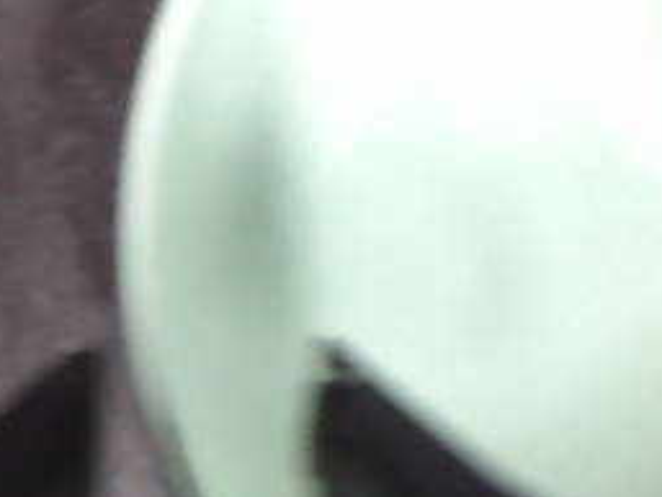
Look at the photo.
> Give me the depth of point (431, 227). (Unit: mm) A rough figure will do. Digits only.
184
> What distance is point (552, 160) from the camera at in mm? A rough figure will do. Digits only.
190
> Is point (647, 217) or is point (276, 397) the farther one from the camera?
point (647, 217)
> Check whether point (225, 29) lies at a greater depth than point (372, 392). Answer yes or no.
Yes.
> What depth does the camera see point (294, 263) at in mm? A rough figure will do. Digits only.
172
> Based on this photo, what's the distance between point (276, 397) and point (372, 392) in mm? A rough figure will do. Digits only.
47
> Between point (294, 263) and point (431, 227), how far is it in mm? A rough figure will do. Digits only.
24
